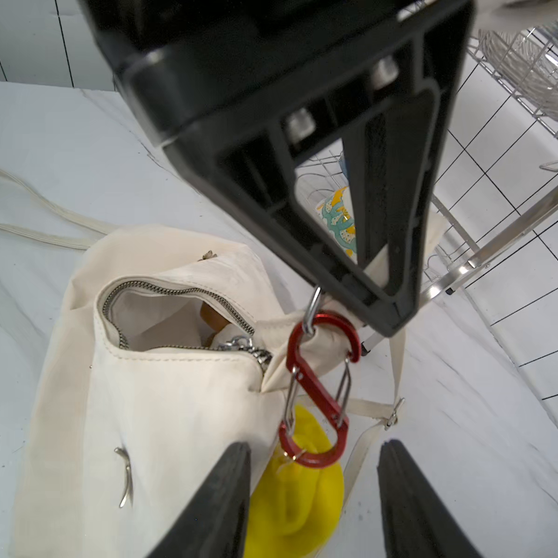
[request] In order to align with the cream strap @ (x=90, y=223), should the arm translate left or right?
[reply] Left, I think.
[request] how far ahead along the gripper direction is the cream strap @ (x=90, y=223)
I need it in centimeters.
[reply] That'd be 29.1 centimeters.
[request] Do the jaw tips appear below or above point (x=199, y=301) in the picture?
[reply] In the picture, the jaw tips are below point (x=199, y=301).
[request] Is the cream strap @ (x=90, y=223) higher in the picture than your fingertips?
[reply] Yes.
